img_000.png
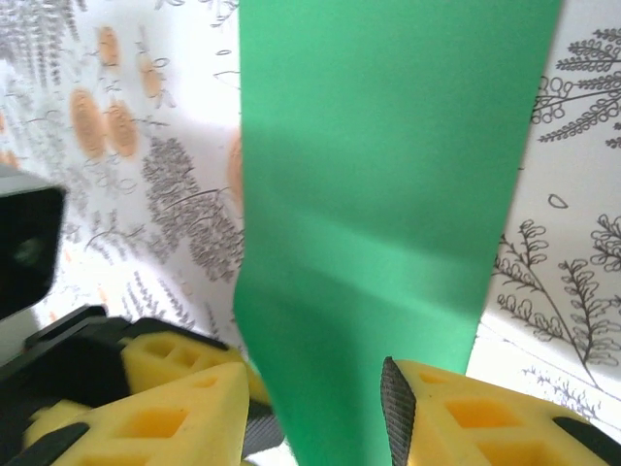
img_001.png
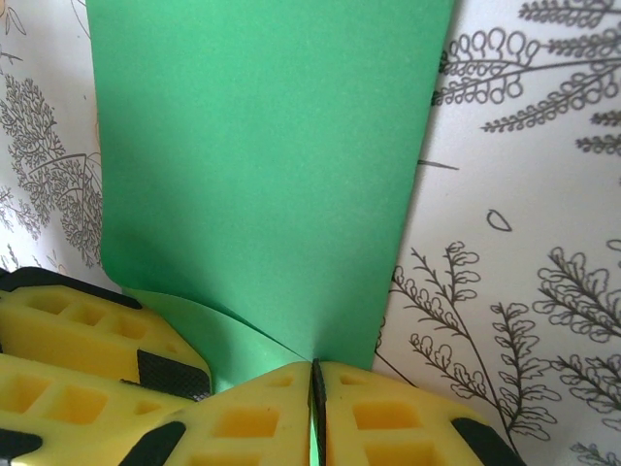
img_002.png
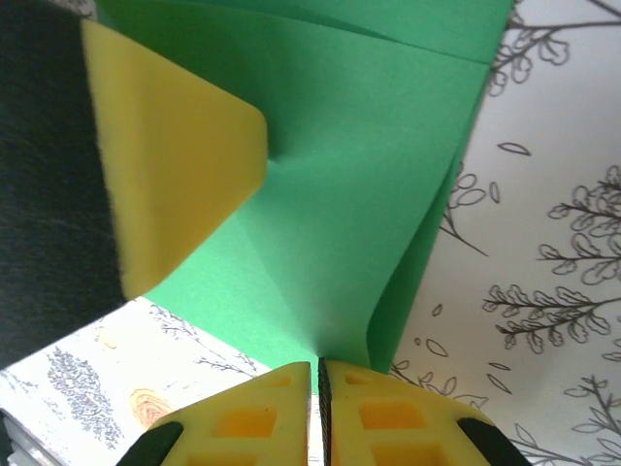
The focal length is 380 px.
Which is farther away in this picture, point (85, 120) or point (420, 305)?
Point (420, 305)
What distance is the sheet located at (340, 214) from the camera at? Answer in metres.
About 0.081 metres
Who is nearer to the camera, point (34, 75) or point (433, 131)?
Point (34, 75)
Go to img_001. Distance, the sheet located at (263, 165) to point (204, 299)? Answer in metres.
About 0.048 metres
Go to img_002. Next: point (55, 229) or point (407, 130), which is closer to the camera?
Point (55, 229)
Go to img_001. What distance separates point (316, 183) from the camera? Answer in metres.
About 0.076 metres
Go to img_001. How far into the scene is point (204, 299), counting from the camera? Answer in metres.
About 0.110 metres
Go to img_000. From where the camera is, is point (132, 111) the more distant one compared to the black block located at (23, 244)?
Yes
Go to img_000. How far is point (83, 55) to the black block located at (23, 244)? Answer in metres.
About 0.136 metres
